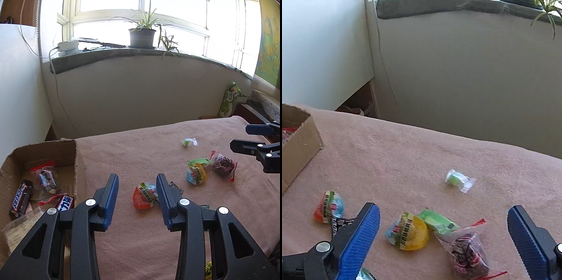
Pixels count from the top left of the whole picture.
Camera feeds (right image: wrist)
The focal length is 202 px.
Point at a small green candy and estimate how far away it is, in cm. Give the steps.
Location: (457, 178)
Edge pixels: (446, 175), (471, 187)
Span in pixels = sqrt((471 - 446)^2 + (187 - 175)^2) = 28 px
True span: about 3.5 cm
Distance from the camera = focal length * true span / span in pixels = 202 * 3.5 / 28 = 25.2 cm
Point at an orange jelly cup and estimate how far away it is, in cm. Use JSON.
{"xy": [328, 207], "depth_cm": 20.7}
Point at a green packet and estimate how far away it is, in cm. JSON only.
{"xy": [437, 221], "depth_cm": 20.8}
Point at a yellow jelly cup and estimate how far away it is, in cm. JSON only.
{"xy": [410, 232], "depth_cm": 19.4}
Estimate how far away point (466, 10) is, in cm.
47.1
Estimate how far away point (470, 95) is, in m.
0.66
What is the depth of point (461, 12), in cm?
47.8
